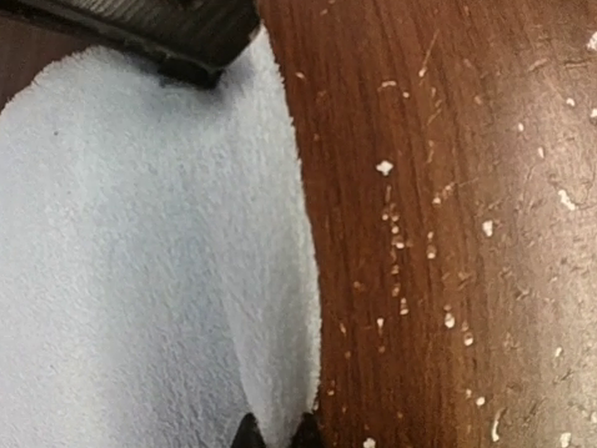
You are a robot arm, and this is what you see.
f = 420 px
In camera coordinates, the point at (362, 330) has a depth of 97 mm.
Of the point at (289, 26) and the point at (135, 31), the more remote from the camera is the point at (289, 26).
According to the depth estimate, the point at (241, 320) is 99 mm from the camera.
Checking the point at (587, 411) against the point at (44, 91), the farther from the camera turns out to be the point at (44, 91).
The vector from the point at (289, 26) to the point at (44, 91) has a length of 93 mm.
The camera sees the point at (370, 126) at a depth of 104 mm.
